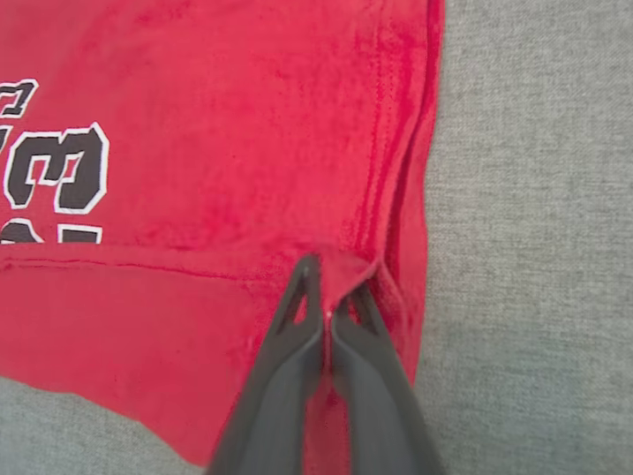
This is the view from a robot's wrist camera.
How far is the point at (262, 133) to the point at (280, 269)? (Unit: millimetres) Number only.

54

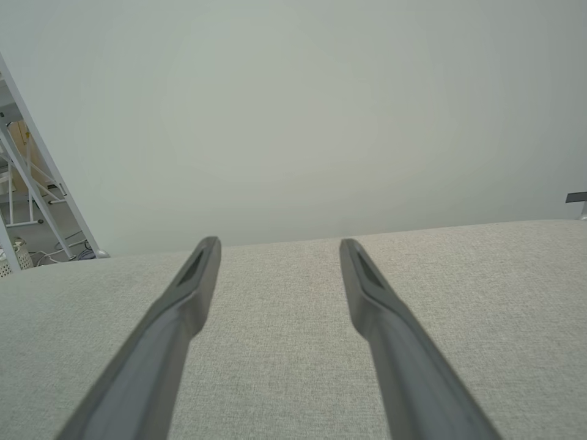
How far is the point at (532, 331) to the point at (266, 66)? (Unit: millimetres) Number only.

538

